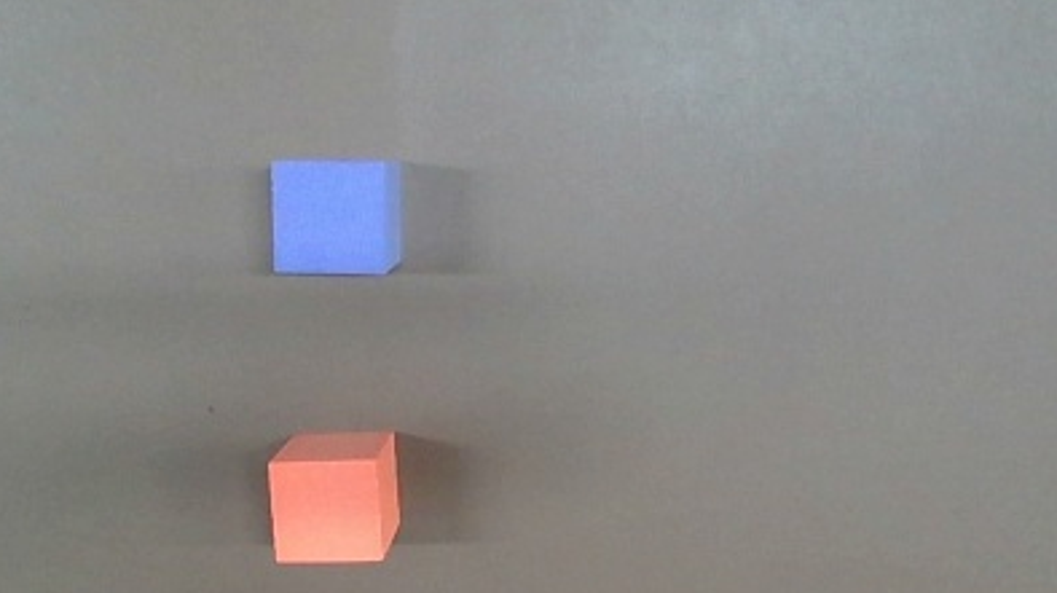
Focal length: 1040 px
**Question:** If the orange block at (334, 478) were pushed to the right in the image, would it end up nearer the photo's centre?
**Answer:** yes

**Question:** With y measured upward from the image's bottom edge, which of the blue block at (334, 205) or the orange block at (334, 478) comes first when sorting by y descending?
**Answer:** the blue block

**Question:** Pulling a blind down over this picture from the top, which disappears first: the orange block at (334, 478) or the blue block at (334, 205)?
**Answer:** the blue block

